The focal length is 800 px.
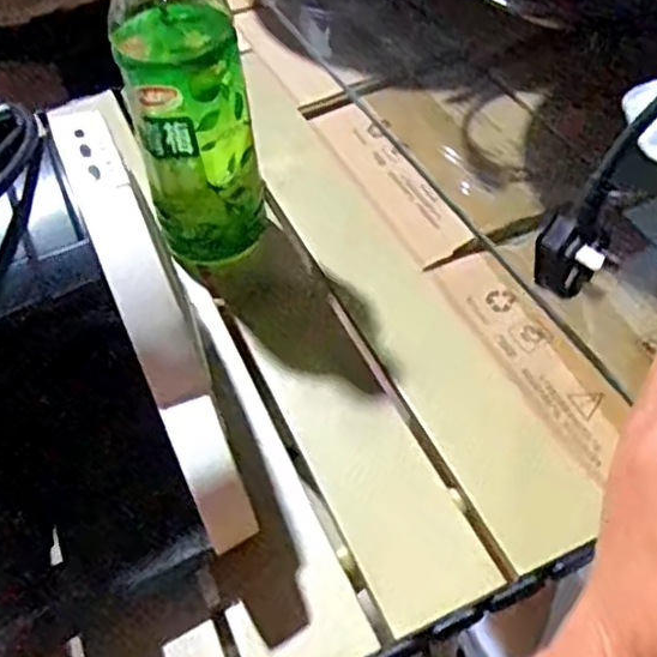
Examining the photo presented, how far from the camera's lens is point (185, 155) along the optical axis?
0.429m

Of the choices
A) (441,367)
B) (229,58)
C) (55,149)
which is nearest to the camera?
(55,149)

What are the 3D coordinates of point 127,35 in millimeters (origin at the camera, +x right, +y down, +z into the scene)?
(-102, -149, 405)

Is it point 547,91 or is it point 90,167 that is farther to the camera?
point 547,91

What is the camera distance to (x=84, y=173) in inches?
13.67

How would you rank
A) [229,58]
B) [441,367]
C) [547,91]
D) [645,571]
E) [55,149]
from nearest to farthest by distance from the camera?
[645,571]
[55,149]
[229,58]
[441,367]
[547,91]

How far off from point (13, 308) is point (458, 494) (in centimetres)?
21.9

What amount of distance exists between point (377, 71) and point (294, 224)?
29.7 cm

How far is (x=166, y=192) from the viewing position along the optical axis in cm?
44.8

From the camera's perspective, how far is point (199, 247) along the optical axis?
0.470 meters

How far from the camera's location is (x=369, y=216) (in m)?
0.566

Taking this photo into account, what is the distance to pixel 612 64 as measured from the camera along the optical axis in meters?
0.557

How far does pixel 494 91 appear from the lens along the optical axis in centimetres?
68.9

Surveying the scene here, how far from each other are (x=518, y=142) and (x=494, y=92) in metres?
0.066

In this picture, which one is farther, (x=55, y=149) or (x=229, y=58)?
(x=229, y=58)

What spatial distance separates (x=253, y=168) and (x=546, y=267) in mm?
187

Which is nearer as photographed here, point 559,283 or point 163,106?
point 559,283

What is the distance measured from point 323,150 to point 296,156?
0.152ft

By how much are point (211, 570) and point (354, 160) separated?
37.1 centimetres

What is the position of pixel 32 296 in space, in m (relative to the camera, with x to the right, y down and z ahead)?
(-0.123, -0.013, 0.338)

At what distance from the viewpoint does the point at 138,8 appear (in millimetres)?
405

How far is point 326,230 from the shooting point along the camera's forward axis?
50.9 cm

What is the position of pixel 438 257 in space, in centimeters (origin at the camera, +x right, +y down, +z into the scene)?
(8.1, -5.3, 58.6)
